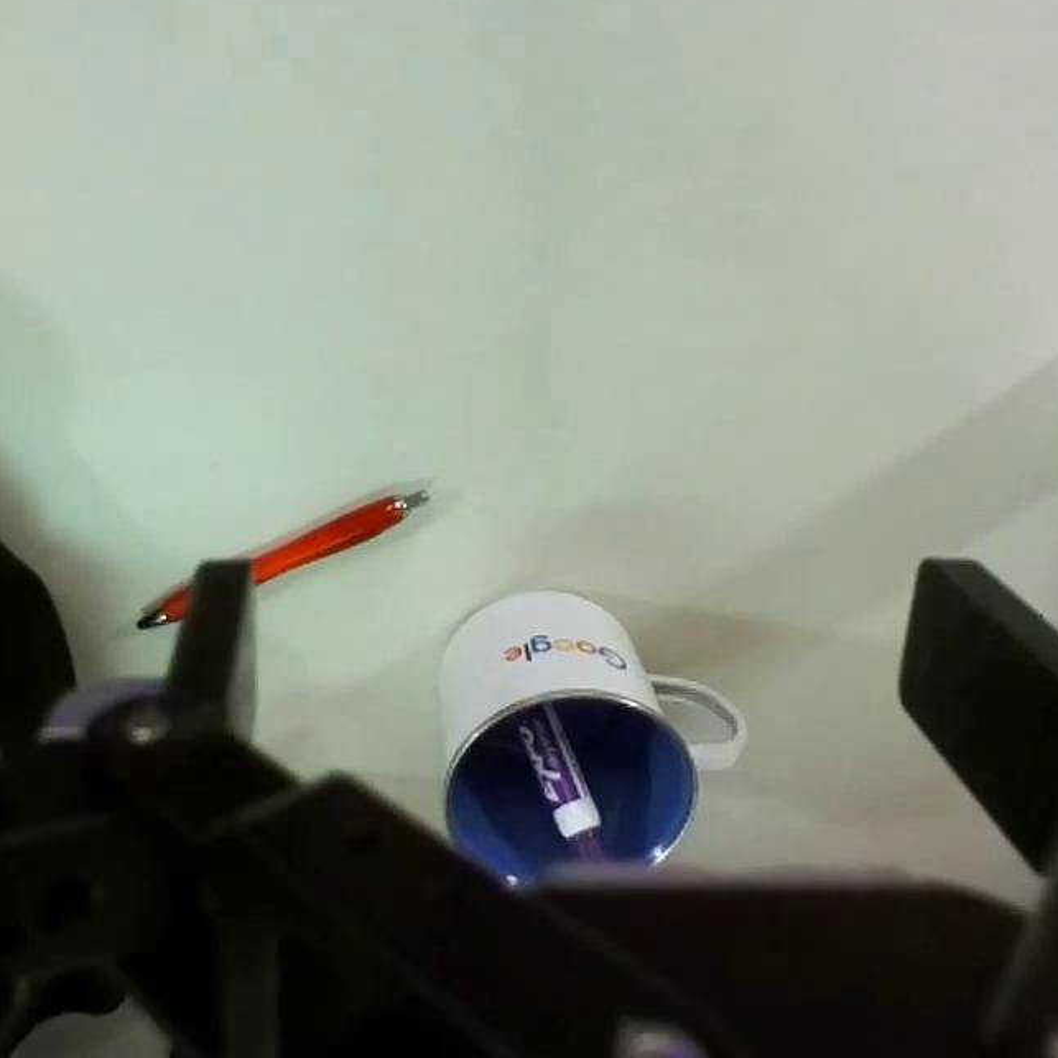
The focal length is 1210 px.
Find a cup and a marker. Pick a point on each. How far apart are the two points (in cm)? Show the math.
Cup: pixel (514, 678), depth ≈ 45.4 cm
Marker: pixel (563, 774), depth ≈ 49.3 cm
Offset in the image plane ≈ 5.2 cm
Depth offset = 49.3 − 45.4 = 3.9 cm
Total distance = √(offset in the image plane² + depth offset²) = √(5.2² + 3.9²) = 6.5 cm
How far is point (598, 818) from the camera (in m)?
0.489
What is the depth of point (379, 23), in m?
0.430
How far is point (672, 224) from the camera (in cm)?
46.1
